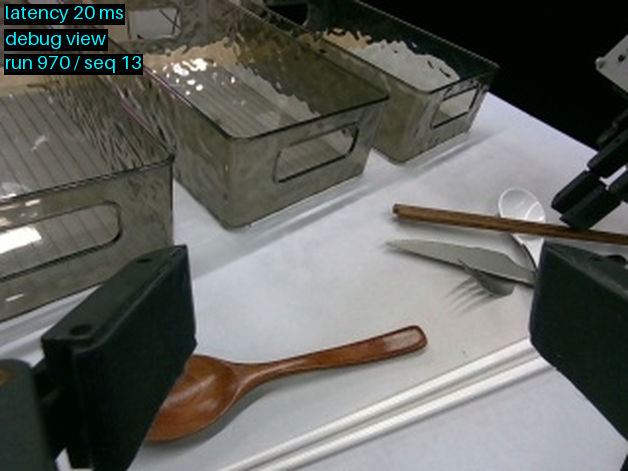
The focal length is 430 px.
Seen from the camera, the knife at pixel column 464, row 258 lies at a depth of 31.8 cm.
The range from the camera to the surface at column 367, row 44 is 55.1 cm.
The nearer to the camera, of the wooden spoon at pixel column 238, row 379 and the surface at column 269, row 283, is the wooden spoon at pixel column 238, row 379.
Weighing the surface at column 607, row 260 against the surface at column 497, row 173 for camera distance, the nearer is the surface at column 607, row 260.
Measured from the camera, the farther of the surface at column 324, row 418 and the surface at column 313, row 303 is the surface at column 313, row 303.
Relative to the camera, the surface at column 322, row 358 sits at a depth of 23.8 cm.
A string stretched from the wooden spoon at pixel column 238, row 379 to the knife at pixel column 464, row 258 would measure 19.0 cm.
